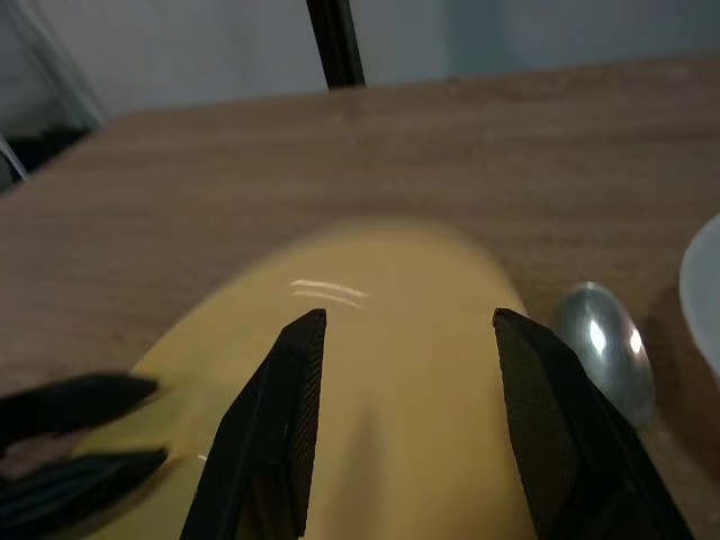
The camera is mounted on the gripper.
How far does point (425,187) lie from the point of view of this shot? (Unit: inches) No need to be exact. 12 in
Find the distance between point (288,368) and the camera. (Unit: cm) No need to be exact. 8 cm
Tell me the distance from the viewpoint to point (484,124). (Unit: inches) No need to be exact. 14 in
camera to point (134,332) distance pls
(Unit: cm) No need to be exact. 26 cm
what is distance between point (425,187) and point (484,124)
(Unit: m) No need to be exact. 0.09 m
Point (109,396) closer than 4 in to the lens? no
